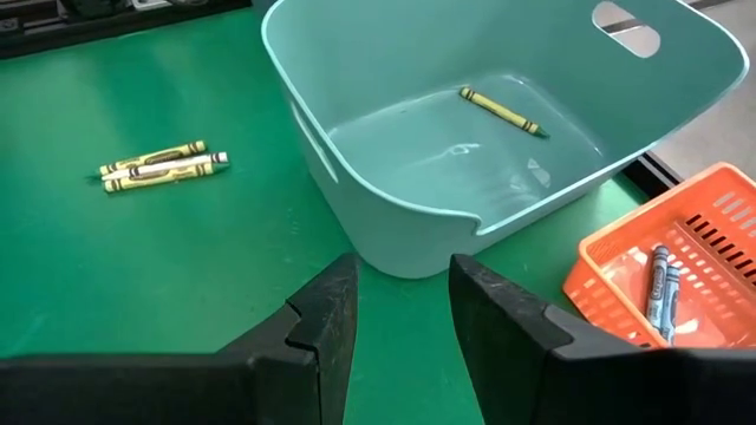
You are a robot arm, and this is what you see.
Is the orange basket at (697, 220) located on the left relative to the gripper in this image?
no
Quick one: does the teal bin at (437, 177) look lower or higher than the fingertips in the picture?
higher
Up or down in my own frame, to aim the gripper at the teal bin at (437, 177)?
down
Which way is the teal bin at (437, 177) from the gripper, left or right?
right
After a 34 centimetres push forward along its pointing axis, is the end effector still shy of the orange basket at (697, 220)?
no
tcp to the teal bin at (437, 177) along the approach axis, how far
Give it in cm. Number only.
20.8
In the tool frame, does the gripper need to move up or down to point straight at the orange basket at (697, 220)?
down
